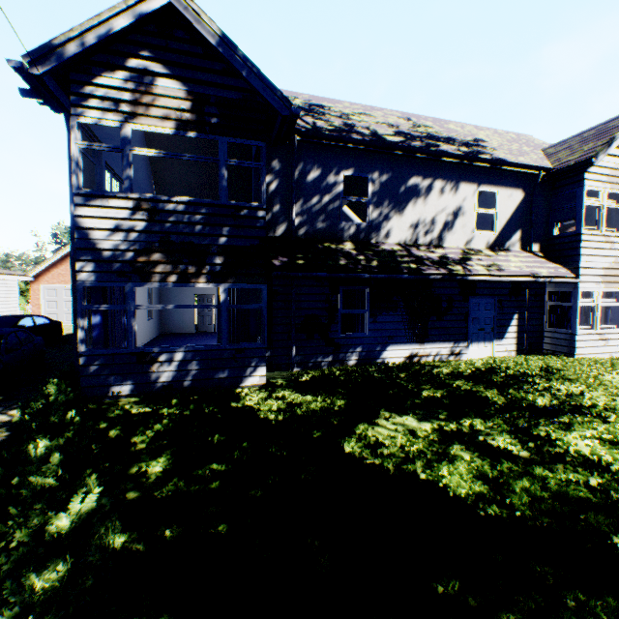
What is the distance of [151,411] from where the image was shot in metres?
6.32

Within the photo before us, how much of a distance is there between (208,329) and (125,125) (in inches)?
509

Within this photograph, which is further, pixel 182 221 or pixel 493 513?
pixel 182 221

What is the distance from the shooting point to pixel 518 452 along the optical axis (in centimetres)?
518

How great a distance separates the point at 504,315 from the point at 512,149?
7171mm

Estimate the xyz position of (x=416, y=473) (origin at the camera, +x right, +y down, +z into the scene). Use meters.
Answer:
(1.56, 2.39, 4.51)

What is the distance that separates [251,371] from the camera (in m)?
7.89

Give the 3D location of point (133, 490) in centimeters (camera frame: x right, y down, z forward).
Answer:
(-232, 239, 408)

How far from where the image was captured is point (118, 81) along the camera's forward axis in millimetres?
6770

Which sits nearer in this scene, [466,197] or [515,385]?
[515,385]

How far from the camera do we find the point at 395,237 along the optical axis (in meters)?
10.1

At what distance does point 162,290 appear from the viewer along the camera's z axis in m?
17.4

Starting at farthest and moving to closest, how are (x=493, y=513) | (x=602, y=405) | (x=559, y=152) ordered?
1. (x=559, y=152)
2. (x=602, y=405)
3. (x=493, y=513)

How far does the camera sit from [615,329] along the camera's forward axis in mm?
11484

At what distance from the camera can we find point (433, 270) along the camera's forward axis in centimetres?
916

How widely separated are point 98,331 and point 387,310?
799 cm

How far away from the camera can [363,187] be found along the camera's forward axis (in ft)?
60.4

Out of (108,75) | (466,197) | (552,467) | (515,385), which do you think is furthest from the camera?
(466,197)

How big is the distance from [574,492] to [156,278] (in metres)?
8.36

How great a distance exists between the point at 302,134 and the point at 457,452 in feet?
27.9

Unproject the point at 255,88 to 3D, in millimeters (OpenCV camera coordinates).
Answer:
(-1226, -5049, 7070)

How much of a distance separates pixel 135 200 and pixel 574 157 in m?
14.0

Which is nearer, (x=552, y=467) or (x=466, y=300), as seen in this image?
(x=552, y=467)
